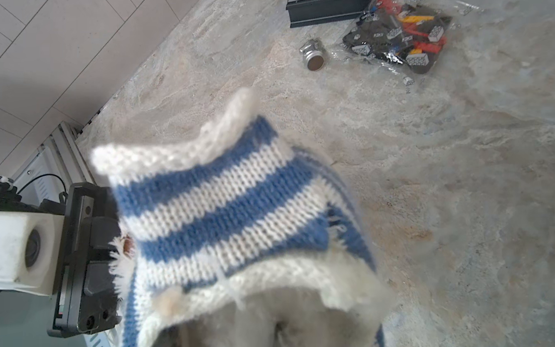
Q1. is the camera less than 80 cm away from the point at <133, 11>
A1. yes

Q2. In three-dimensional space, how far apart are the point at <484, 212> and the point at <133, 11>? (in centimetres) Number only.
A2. 66.6

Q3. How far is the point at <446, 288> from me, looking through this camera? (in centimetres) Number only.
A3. 33.2

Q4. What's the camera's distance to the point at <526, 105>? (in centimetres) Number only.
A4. 37.4

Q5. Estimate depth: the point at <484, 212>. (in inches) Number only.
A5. 13.7

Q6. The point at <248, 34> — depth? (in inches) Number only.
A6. 20.0

